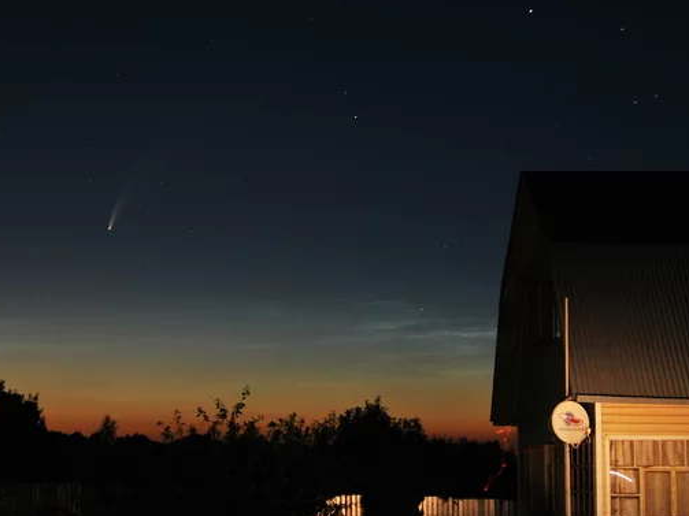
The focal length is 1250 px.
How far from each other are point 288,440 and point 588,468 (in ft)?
29.3

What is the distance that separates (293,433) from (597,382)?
429 inches

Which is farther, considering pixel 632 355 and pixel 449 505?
pixel 449 505

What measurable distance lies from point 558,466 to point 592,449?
9.24ft

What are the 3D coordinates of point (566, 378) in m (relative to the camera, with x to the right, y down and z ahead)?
(3.26, 1.77, 18.43)

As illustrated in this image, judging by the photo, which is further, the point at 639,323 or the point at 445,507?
the point at 445,507

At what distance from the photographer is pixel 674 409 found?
19.3 meters

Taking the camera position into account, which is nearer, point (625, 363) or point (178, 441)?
point (625, 363)

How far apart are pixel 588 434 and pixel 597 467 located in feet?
1.67

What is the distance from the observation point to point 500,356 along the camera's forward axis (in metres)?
26.5

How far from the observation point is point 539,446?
940 inches

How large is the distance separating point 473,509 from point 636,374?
9.23m

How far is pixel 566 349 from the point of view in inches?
725

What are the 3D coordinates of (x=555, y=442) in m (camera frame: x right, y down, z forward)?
(3.70, 3.25, 21.99)

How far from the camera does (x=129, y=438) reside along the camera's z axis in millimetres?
30924

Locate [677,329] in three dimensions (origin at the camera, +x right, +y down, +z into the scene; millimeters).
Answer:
(5072, 1087, 19163)

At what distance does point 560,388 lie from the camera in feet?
68.6

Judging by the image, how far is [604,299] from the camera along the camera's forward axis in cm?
1942

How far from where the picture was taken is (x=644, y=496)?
19.2m

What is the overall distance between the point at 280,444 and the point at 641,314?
9981 millimetres

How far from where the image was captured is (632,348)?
18905 mm
